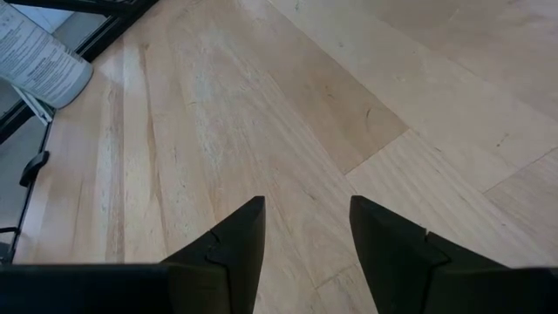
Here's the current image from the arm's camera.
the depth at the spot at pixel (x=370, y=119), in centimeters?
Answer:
18.1
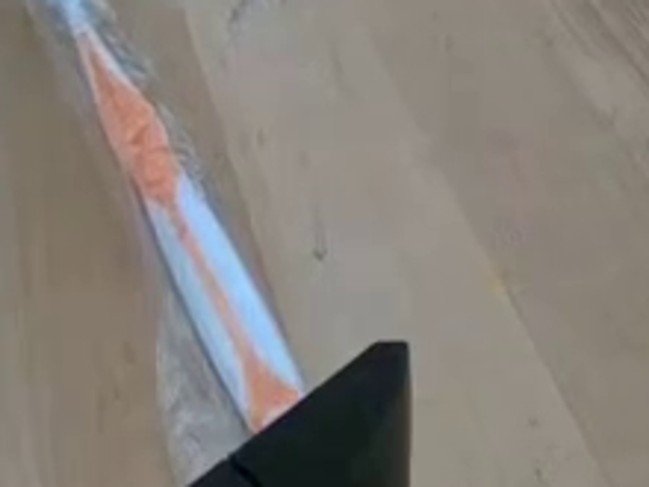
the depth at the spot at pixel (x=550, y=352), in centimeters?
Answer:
18.8
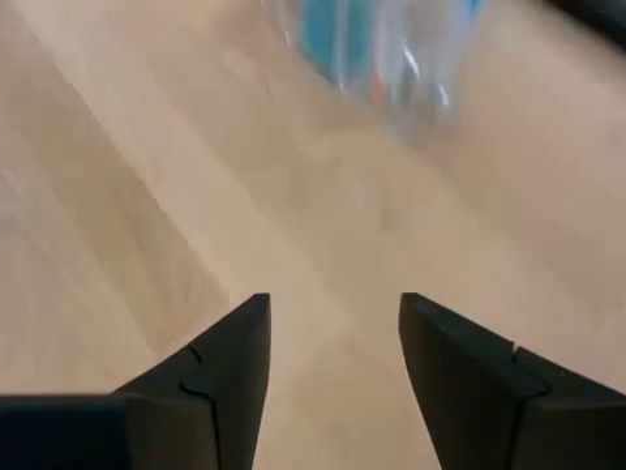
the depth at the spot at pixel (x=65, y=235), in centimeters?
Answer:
24.5
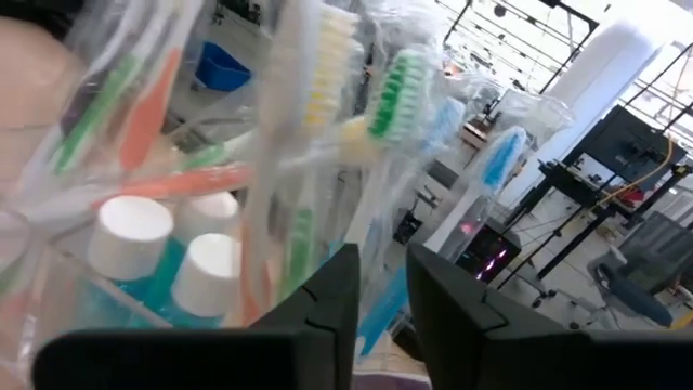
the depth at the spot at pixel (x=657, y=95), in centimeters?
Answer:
357.4
